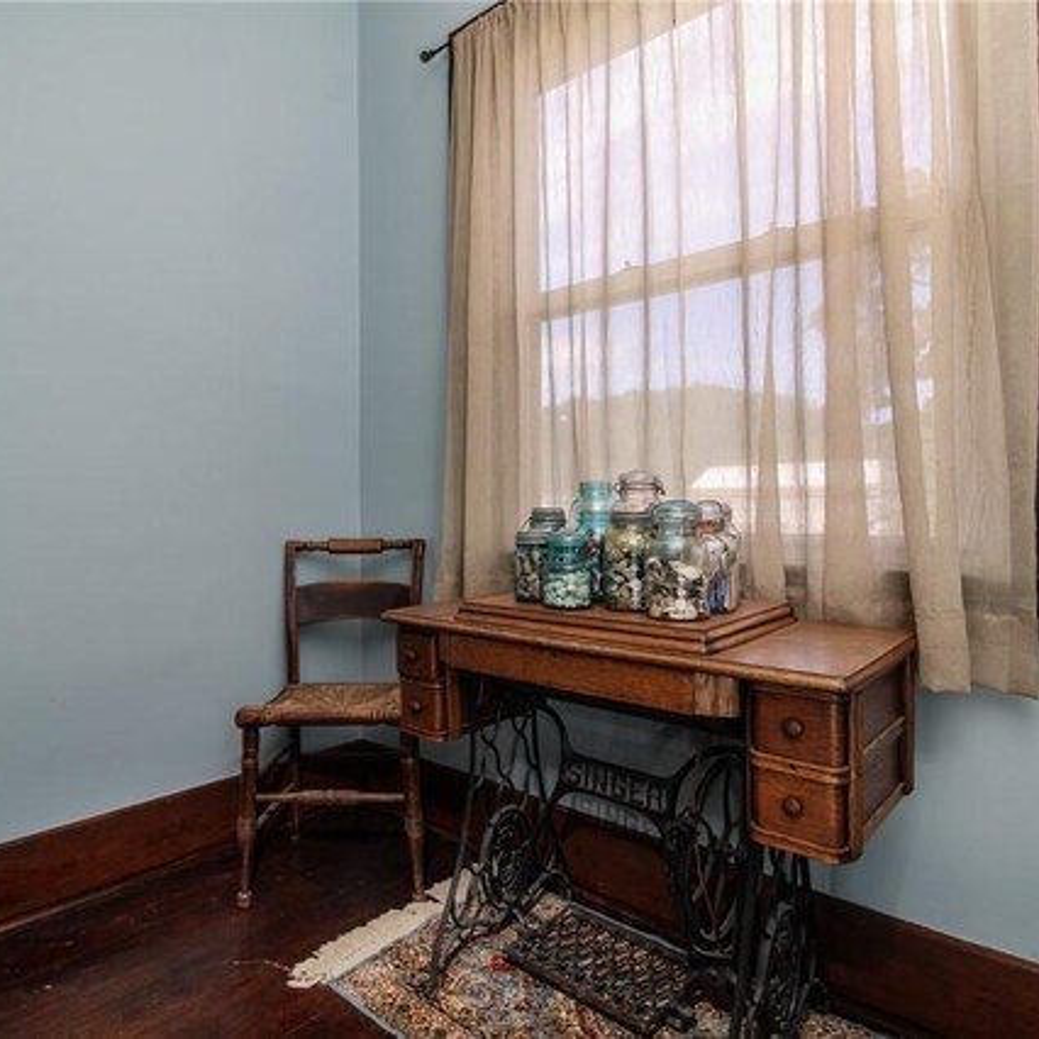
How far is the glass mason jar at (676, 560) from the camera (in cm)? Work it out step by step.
Endpoints: (676, 499), (676, 621)
Physical size ~ 20.5 cm
Size in pixels = 621 - 499 = 122 px
Focal length ~ 730 px
Depth = focal length * physical size / size in pixels = 730 * 20.5 / 122 = 122.7 cm
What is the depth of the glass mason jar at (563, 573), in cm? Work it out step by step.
Endpoints: (567, 527), (566, 610)
Physical size ~ 15.5 cm
Size in pixels = sqrt((567 - 566)**2 + (610 - 527)**2) = 83 px
Depth = focal length * physical size / size in pixels = 730 * 15.5 / 83 = 136.3 cm
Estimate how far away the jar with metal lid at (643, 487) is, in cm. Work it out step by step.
Endpoints: (616, 490), (665, 490)
Physical size ~ 9.2 cm
Size in pixels = 665 - 616 = 49 px
Depth = focal length * physical size / size in pixels = 730 * 9.2 / 49 = 137.1 cm
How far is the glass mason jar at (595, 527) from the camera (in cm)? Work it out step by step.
Endpoints: (609, 481), (594, 599)
Physical size ~ 23.4 cm
Size in pixels = sqrt((609 - 594)**2 + (599 - 481)**2) = 119 px
Depth = focal length * physical size / size in pixels = 730 * 23.4 / 119 = 143.5 cm
